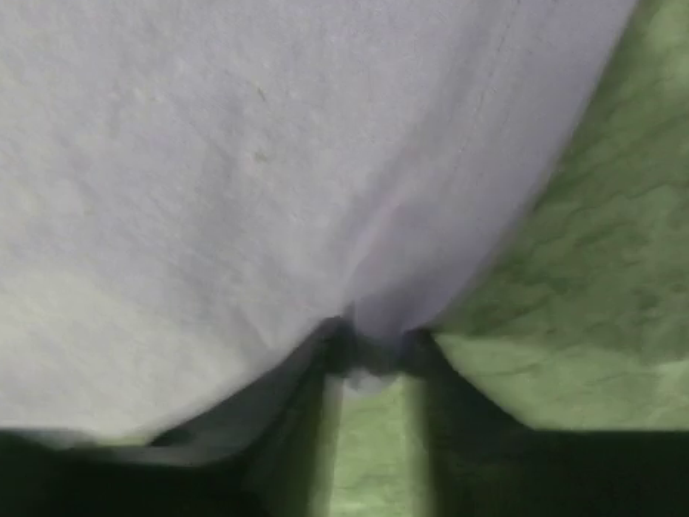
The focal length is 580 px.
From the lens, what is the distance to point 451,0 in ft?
0.364

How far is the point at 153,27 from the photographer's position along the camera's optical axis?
0.462ft

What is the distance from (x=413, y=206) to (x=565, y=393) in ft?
0.211

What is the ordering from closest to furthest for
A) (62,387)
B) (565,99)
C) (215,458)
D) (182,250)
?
(215,458), (565,99), (182,250), (62,387)

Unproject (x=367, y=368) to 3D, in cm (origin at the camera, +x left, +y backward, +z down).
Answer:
(-0.7, -16.7, 3.2)

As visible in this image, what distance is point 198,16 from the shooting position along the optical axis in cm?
13.5

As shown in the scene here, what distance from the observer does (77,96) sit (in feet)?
0.526

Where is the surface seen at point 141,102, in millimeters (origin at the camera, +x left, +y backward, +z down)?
(52, -153, -40)

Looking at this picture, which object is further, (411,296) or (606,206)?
(411,296)

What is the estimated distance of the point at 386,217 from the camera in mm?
140

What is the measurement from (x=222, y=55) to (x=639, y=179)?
0.317 feet

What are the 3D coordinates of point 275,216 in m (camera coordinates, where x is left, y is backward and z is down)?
(0.018, -0.154, -0.011)

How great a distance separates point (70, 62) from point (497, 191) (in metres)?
0.114

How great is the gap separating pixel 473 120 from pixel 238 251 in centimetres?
7.7

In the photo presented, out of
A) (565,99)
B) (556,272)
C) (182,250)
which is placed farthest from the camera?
(182,250)

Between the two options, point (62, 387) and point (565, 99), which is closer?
point (565, 99)

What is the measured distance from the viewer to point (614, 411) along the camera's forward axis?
14.4 cm

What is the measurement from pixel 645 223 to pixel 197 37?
109mm

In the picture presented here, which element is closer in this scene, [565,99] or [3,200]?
[565,99]

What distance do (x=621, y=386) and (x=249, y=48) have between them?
0.397ft

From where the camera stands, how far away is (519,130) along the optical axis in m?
0.118

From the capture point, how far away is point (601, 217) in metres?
0.121

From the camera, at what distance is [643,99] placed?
0.348 feet
